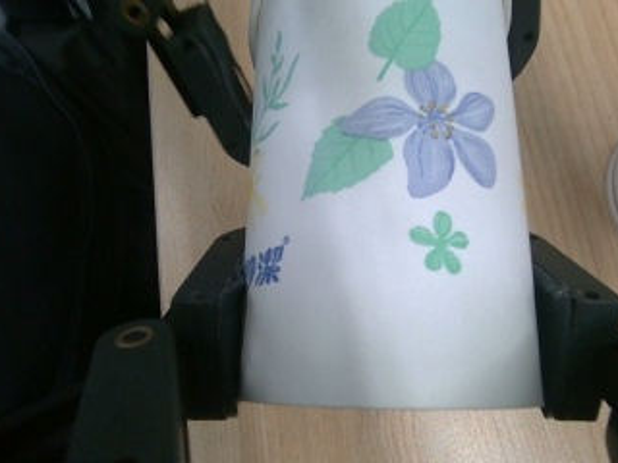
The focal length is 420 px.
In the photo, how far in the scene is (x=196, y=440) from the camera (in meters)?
0.153

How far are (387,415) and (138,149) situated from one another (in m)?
0.220

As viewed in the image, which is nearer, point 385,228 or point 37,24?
point 385,228

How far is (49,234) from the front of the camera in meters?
0.223

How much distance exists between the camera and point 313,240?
69 mm

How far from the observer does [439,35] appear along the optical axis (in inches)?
2.71

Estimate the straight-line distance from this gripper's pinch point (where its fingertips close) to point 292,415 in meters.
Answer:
0.078

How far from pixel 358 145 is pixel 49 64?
0.286 metres

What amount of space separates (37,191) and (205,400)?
20.2cm

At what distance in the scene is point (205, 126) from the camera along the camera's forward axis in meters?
0.181

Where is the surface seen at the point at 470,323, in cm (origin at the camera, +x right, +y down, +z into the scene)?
(2.5, 1.4, 6.4)

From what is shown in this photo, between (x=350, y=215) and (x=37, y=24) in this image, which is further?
(x=37, y=24)

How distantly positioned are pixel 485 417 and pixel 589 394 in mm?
97

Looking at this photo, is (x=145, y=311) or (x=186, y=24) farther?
(x=145, y=311)

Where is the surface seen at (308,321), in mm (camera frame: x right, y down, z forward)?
(0, 14, 67)

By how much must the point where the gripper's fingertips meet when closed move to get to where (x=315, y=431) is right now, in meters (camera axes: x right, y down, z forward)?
(-0.014, 0.067, 0.042)

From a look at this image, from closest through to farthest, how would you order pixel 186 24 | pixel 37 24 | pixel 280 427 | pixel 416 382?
1. pixel 416 382
2. pixel 186 24
3. pixel 280 427
4. pixel 37 24

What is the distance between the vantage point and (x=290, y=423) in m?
0.154

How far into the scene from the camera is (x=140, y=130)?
0.913ft

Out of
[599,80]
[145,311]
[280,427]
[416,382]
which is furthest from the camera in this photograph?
[145,311]

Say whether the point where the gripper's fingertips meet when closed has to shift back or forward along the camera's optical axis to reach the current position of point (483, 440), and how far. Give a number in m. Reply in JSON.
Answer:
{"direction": "forward", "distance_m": 0.041}

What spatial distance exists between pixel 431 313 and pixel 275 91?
48 mm

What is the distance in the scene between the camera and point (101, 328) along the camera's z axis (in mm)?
226

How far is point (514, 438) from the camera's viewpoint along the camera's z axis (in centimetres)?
15.2

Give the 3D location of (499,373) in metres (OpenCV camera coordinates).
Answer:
(0.030, 0.023, 0.064)

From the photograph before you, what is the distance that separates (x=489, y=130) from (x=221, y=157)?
128 mm

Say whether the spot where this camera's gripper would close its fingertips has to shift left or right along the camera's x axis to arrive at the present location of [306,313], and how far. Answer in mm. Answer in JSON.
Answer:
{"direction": "left", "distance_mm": 17}
